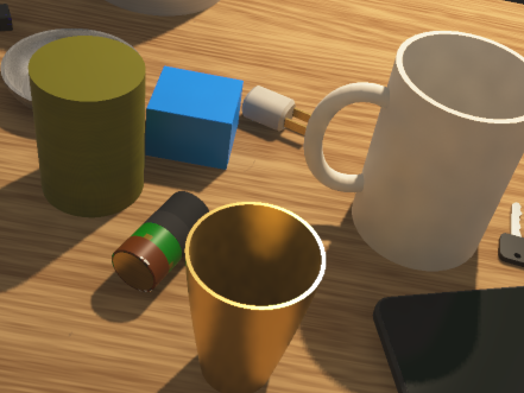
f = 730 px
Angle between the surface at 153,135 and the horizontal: 90°
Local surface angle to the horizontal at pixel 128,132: 90°
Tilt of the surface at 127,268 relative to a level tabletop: 90°
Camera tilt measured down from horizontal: 44°
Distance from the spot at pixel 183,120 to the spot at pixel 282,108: 3 inches
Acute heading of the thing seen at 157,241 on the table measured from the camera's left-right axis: 60°
